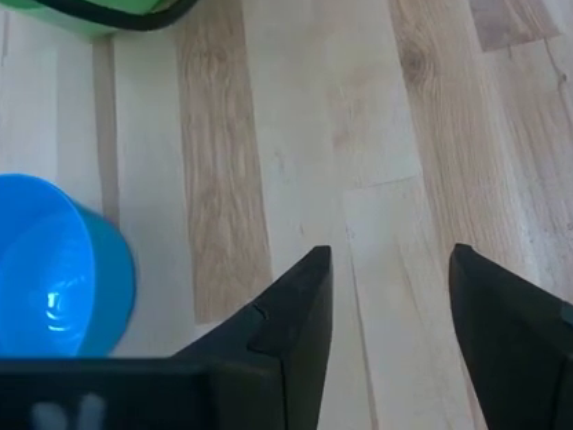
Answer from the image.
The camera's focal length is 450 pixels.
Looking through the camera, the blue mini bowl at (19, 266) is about 26 centimeters away.
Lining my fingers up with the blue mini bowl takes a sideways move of 21 centimeters left.
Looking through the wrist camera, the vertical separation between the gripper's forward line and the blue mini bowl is 8 centimeters down.
